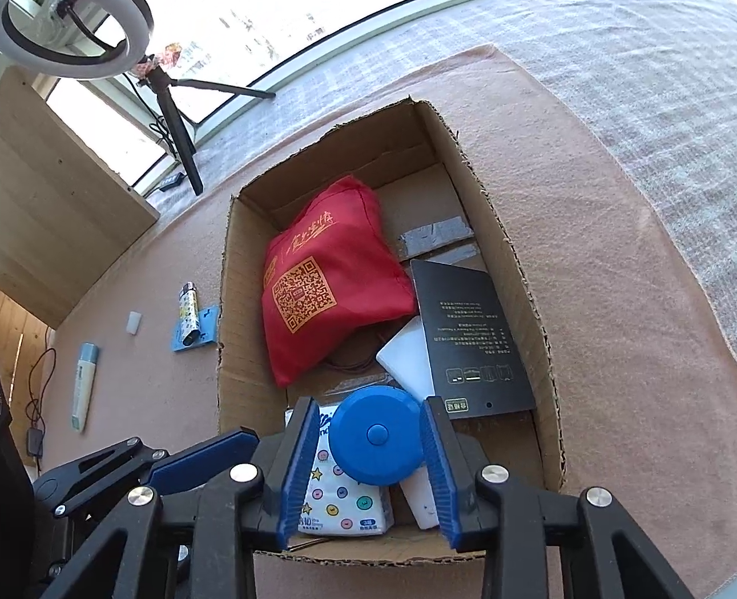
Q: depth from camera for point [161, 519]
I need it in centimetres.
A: about 5.8 cm
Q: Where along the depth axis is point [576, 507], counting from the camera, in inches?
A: about 2.4 in
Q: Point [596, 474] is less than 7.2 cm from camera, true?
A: nope
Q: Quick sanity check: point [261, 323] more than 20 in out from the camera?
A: nope
